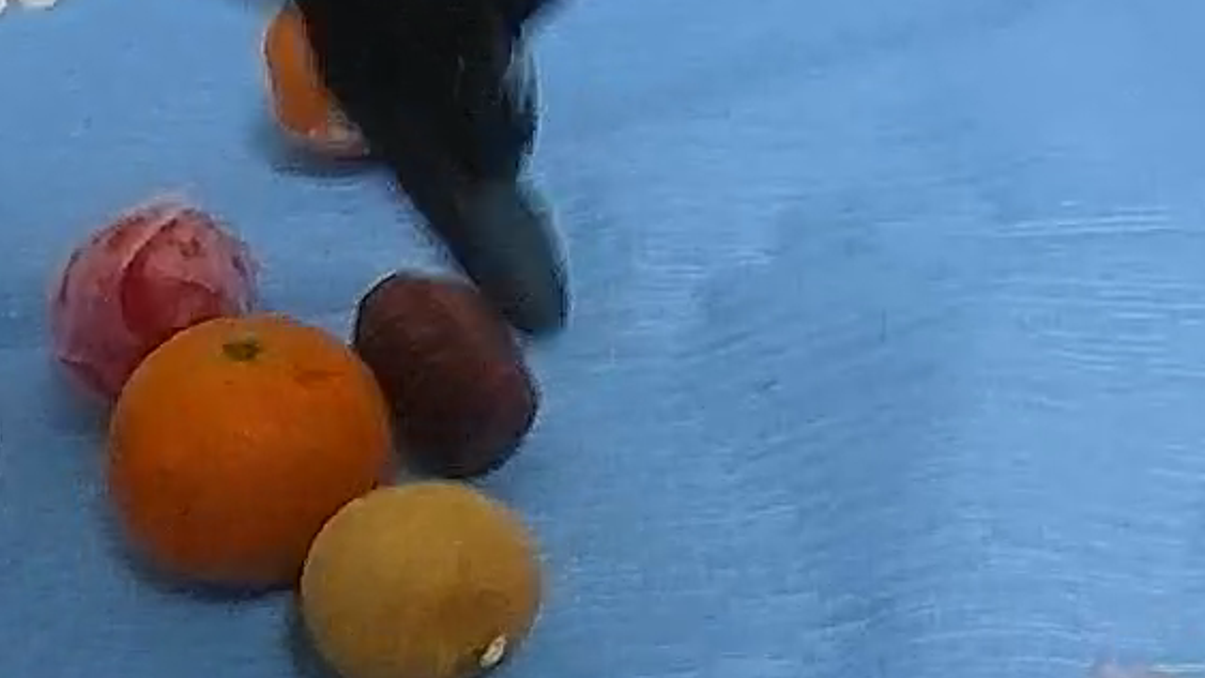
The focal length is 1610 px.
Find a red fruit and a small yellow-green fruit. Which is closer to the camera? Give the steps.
Red fruit: pixel (163, 268), depth ≈ 22.1 cm
Small yellow-green fruit: pixel (424, 576), depth ≈ 18.1 cm
Comparison: 18.1 < 22.1
Closer: small yellow-green fruit
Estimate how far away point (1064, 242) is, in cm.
24.3
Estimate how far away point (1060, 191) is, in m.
0.254
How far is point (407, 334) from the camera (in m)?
0.207
